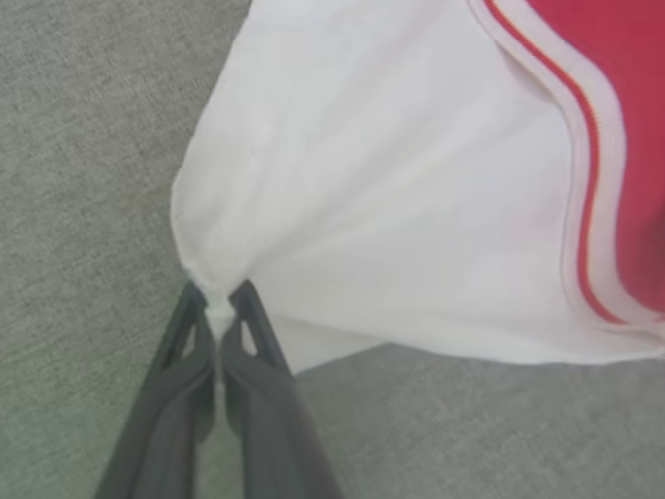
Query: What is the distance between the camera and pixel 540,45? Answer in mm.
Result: Depth: 167 mm.
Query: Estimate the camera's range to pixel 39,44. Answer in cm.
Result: Maybe 13.2 cm.
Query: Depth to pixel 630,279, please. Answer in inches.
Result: It's 6.4 in away.
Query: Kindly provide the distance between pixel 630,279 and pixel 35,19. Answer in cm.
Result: About 19.5 cm apart.
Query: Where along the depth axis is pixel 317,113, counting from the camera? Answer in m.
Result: About 0.139 m from the camera.
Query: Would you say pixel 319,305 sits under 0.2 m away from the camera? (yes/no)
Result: yes
